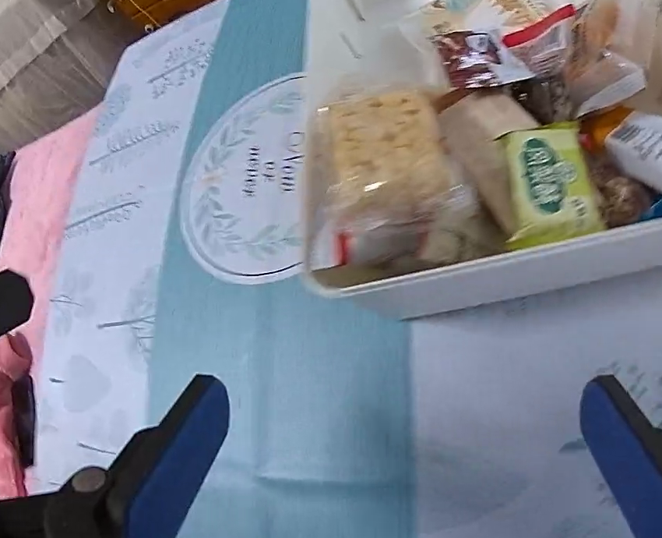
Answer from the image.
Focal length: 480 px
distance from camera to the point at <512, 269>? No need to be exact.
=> 21 centimetres.
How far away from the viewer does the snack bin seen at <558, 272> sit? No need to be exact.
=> 23 centimetres.
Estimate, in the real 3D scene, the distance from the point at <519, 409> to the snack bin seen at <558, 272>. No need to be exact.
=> 9 centimetres.
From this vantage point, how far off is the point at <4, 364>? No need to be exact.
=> 70 centimetres.
